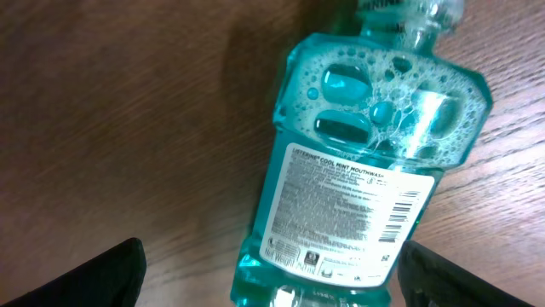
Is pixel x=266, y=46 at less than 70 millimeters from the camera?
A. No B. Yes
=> A. No
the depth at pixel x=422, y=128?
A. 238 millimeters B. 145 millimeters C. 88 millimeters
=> C. 88 millimeters
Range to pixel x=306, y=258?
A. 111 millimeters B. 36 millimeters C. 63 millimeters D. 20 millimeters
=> A. 111 millimeters
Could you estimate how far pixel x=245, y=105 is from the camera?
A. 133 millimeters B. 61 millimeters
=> A. 133 millimeters
